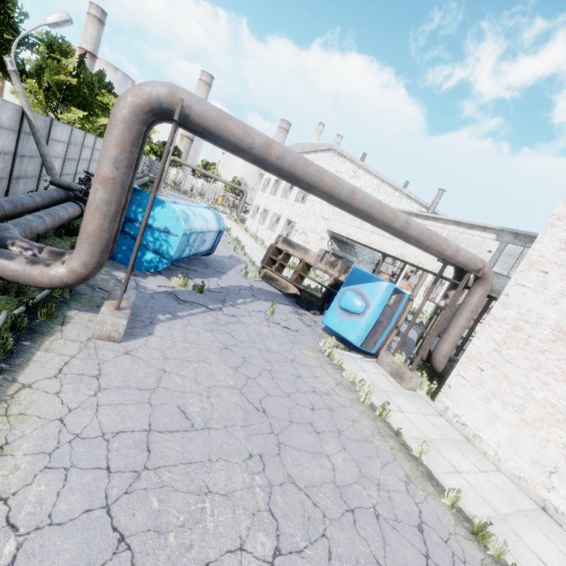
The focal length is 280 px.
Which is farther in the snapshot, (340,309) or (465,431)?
(340,309)

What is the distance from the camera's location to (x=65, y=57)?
1964cm

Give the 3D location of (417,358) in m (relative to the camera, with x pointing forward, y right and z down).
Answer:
(10.64, 5.07, 2.84)

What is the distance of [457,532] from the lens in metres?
5.25

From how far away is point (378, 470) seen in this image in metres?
5.91

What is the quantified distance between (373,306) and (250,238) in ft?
81.3

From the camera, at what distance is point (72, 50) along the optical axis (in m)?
19.8

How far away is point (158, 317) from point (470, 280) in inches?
570

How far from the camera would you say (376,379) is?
10.2m

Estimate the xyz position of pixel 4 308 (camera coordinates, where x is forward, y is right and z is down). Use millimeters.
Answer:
(5828, -5728, 519)

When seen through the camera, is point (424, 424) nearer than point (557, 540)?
No

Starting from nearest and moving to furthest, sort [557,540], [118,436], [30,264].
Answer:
[118,436], [30,264], [557,540]

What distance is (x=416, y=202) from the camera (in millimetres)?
30359

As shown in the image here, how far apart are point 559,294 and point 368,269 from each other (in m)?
23.5

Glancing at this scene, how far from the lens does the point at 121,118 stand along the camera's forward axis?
16.5 feet

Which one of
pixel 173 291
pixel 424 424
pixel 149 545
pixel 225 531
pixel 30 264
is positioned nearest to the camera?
pixel 149 545

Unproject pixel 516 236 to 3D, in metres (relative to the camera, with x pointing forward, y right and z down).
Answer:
(13.03, 10.77, -2.14)

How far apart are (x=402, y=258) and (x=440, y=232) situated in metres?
4.76

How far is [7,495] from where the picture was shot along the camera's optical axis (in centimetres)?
313

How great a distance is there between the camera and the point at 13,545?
2803mm

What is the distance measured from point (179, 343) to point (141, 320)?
4.15 feet

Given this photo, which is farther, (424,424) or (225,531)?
(424,424)

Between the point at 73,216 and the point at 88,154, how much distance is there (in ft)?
47.5
